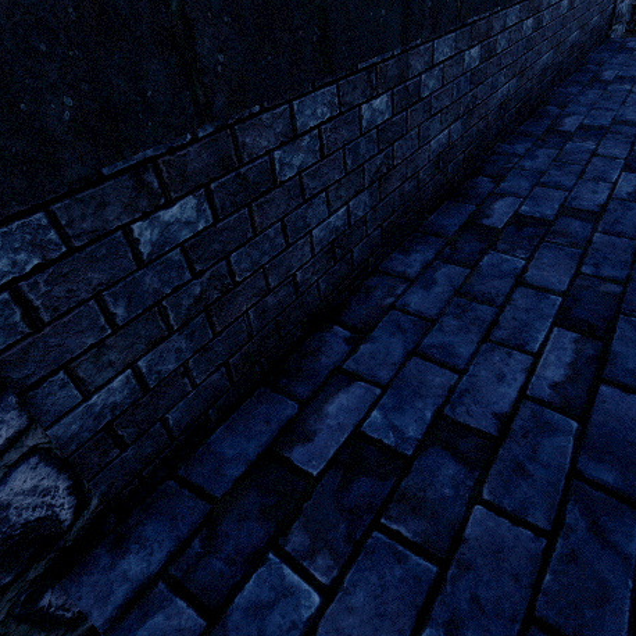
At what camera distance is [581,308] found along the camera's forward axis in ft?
7.48

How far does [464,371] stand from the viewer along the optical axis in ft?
6.82

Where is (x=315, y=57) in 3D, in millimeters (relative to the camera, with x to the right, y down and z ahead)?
(-5, -1072, 1767)

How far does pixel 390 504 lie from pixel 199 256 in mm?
1146

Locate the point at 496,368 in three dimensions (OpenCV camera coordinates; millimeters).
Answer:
(841, 234, 2041)

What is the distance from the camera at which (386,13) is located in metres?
2.04

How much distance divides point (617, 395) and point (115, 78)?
85.9 inches

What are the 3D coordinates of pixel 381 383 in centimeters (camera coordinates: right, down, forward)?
(30, 30, 208)

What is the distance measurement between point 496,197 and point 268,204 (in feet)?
7.20

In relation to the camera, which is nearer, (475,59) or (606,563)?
(606,563)

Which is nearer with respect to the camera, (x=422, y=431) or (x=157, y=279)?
(x=157, y=279)

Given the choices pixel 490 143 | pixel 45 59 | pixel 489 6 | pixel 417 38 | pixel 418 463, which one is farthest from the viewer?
pixel 490 143

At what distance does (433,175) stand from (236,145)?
1.92 metres

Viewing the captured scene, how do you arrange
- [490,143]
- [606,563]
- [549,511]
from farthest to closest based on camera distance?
[490,143]
[549,511]
[606,563]

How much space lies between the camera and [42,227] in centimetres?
121

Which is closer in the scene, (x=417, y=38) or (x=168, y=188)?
(x=168, y=188)

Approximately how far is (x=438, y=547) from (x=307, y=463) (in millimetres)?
571

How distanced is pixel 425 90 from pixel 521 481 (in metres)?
2.22

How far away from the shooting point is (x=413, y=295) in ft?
8.22

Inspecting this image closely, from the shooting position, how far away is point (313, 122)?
1893 millimetres

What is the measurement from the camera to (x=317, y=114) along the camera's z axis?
1.90m

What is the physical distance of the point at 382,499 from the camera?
1.68 m

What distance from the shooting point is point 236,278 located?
1845mm
